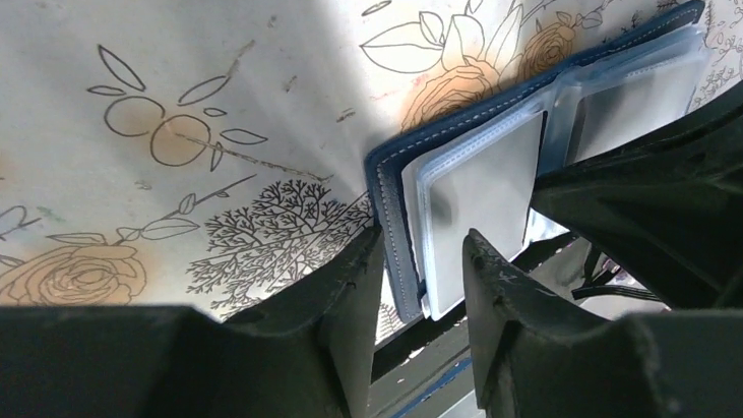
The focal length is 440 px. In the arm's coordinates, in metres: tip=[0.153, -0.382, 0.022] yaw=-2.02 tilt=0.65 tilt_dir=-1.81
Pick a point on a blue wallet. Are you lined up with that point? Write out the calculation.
Blue wallet: pixel (390, 158)
Going straight down, the gripper lands at: (416, 231)
Offset right in the picture ≈ -0.004 m
Offset up in the picture ≈ 0.032 m
Picture right, in the arm's axes = (cos(yaw), sin(yaw)) = (cos(-2.02), sin(-2.02)) = (-0.434, -0.901)
Picture up, in the arm's axes = (-sin(yaw), cos(yaw)) = (0.901, -0.434)
Move = offset right × picture right + offset up × picture up = -0.004 × (-0.434, -0.901) + 0.032 × (0.901, -0.434) = (0.031, -0.010) m
Goal = tip + move = (0.153, -0.382) + (0.031, -0.010) = (0.184, -0.392) m
Length of the move = √(0.031² + (-0.010)²) = 0.033 m
Lined up (within 0.02 m)? 0.033 ≥ 0.02, so no
